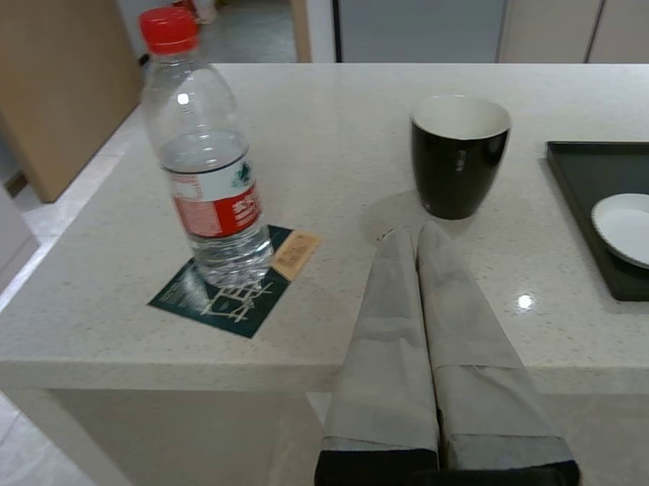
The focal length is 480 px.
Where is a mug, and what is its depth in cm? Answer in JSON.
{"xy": [462, 122], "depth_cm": 46.9}
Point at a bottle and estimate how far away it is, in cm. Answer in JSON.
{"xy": [190, 106], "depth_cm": 30.0}
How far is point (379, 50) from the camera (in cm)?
179.0
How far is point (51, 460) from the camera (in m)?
1.10
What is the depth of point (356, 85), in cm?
71.3
